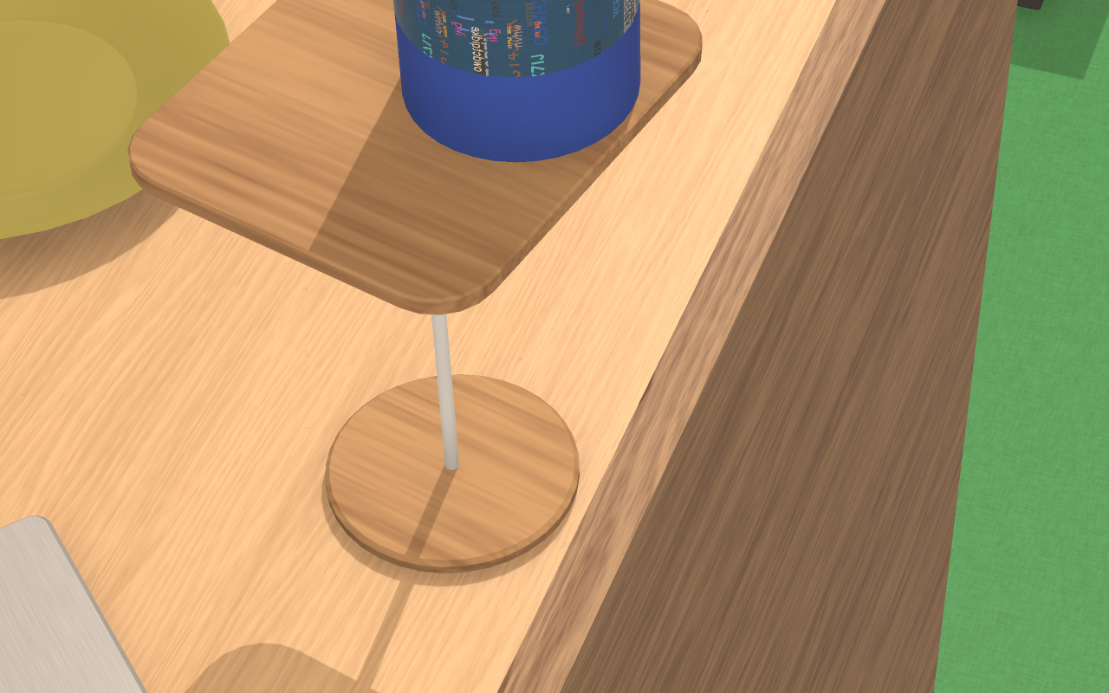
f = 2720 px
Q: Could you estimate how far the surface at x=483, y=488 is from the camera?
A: around 1.14 meters
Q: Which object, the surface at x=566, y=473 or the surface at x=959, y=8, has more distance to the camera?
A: the surface at x=959, y=8
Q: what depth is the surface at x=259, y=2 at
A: around 1.38 meters
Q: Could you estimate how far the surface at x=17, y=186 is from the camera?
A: around 1.28 meters
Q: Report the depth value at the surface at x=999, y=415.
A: around 2.37 meters
